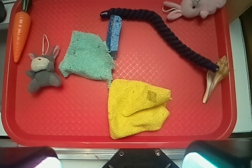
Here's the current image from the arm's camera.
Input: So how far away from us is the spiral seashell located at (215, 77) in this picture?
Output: It's 27.5 cm away.
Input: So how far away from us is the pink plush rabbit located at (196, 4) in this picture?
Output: It's 28.2 cm away.
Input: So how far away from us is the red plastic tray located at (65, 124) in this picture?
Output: It's 29.2 cm away.
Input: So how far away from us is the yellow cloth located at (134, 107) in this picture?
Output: It's 26.9 cm away.
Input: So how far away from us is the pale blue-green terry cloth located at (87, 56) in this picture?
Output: It's 29.0 cm away.
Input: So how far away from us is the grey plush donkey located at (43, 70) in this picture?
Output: It's 28.3 cm away.
